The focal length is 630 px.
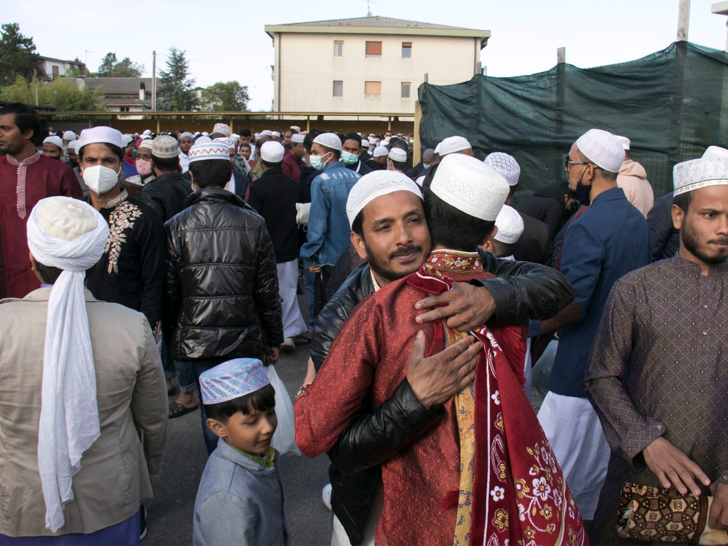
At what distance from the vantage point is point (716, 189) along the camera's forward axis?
8.08 feet

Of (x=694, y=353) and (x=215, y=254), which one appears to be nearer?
(x=694, y=353)

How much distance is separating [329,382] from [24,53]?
309 feet

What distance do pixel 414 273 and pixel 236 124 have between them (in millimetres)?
35611

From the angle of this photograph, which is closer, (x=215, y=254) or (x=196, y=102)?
(x=215, y=254)

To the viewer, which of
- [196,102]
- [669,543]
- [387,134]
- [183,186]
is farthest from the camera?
[196,102]

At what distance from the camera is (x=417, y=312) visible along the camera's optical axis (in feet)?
4.98

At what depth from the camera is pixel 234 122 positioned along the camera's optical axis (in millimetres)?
35390

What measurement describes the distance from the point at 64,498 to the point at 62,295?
76 cm

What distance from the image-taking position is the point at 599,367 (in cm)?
258

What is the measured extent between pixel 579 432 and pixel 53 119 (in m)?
36.4

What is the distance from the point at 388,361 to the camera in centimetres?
154

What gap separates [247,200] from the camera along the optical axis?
7574mm

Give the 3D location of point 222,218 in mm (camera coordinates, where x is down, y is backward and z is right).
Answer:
(-337, -3894, -872)

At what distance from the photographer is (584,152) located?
12.1 ft

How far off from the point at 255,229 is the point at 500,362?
2678 millimetres

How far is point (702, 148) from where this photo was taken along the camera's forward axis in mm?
6100

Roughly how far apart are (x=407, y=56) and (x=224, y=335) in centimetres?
5110

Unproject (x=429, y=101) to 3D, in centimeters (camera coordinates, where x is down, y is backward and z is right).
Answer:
(-268, -978, 102)

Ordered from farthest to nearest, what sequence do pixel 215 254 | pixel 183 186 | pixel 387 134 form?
1. pixel 387 134
2. pixel 183 186
3. pixel 215 254

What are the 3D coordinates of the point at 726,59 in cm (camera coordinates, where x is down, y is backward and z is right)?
(-202, -586, 342)

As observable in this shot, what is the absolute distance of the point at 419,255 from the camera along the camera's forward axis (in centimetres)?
183

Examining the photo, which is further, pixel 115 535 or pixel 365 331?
pixel 115 535
